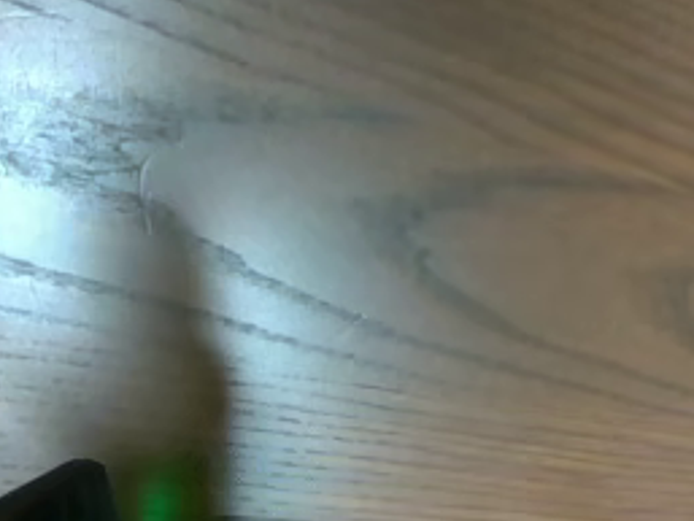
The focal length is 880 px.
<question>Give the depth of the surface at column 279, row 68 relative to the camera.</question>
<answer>0.248m.</answer>
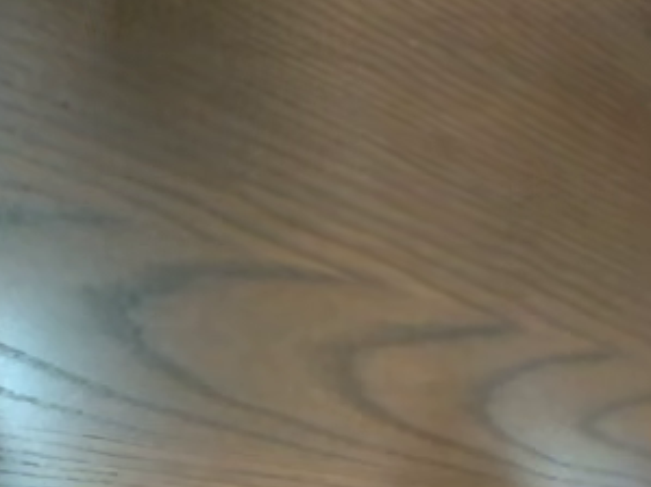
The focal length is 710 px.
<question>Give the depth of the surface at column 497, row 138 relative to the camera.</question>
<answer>0.320m.</answer>
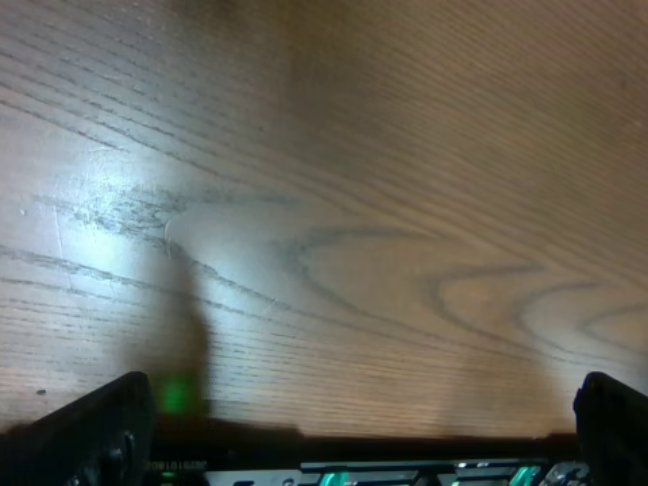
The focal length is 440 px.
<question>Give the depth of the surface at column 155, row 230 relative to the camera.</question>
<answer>0.249m.</answer>
